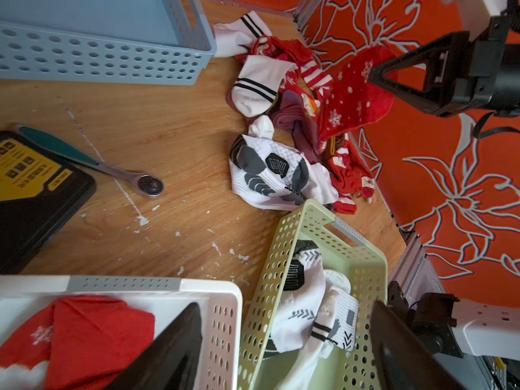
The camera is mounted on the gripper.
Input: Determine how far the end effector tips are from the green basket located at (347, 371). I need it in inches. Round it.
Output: The green basket located at (347, 371) is 14 in away.
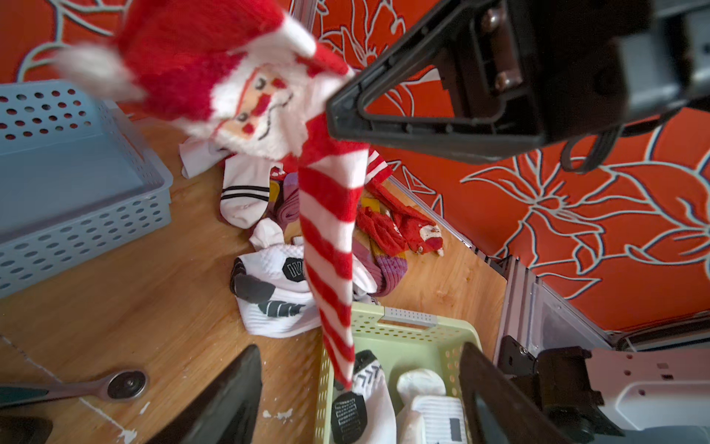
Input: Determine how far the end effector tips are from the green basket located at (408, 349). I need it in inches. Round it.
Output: The green basket located at (408, 349) is 13 in away.
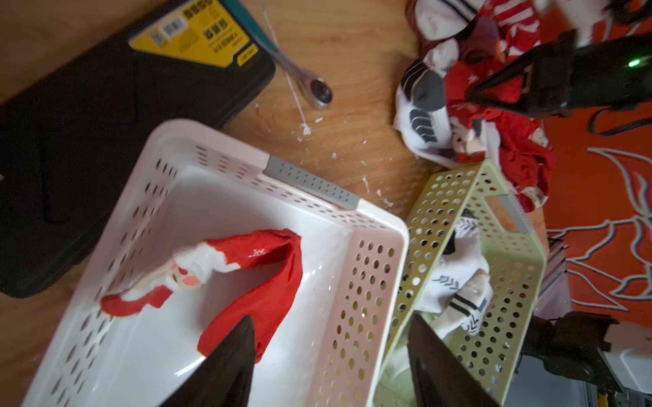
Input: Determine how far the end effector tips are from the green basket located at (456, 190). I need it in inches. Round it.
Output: The green basket located at (456, 190) is 10 in away.
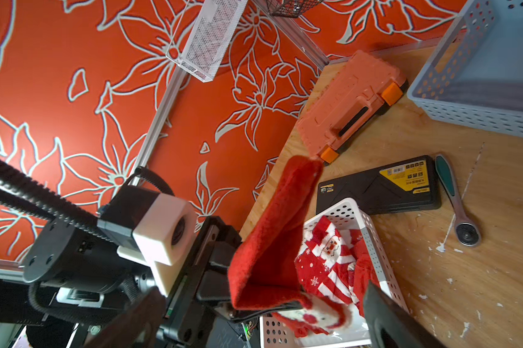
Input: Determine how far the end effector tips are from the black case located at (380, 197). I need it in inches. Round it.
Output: The black case located at (380, 197) is 15 in away.
